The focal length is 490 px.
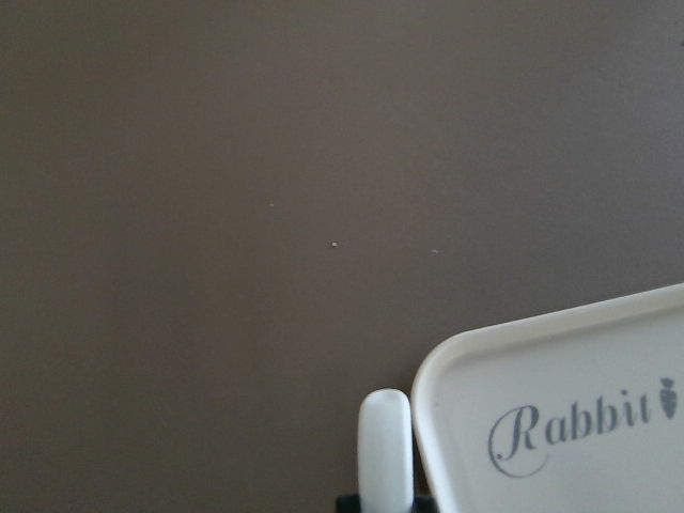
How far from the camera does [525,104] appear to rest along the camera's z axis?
0.931 feet

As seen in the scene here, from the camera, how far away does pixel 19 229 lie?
28.3cm

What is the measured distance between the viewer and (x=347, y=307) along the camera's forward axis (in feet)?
0.810

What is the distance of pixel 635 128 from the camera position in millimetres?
271

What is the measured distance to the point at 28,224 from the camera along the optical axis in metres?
0.284

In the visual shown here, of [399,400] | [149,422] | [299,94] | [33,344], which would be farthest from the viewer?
[299,94]

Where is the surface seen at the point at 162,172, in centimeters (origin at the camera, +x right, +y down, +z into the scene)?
(-10.6, -4.8, 28.9)

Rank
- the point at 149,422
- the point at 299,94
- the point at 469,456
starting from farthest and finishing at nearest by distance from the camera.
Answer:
the point at 299,94 → the point at 149,422 → the point at 469,456

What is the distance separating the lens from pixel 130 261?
0.268 meters

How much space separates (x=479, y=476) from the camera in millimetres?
210

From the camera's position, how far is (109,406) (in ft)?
0.783

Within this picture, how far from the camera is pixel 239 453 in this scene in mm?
225

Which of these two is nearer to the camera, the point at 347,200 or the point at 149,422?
the point at 149,422

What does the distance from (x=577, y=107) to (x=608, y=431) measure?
0.174 metres

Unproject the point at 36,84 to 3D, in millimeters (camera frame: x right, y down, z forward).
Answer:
(-203, -113, 326)

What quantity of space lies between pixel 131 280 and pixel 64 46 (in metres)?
0.191

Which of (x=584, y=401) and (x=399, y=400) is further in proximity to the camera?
(x=584, y=401)

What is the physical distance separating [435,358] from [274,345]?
0.256 ft

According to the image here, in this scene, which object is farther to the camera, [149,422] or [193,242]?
[193,242]

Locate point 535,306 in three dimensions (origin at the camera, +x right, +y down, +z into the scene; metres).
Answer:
(0.093, 0.025, 0.238)

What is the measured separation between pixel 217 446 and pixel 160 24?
27.8 centimetres

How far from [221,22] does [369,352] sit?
0.798 ft

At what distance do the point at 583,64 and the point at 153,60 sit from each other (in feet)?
0.882
